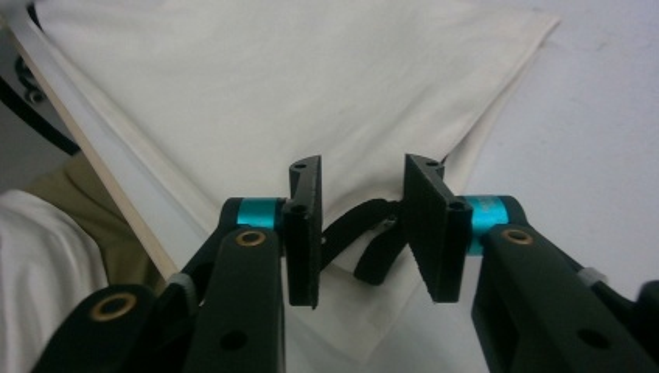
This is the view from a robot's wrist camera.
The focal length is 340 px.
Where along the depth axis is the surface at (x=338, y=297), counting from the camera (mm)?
124 mm
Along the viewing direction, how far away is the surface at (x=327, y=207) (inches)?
5.6 in
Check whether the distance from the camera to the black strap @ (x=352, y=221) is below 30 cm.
yes
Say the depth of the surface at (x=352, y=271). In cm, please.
11.7 cm
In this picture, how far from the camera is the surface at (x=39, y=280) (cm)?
25.1 cm
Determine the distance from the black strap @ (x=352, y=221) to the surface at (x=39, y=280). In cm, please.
26.4 cm
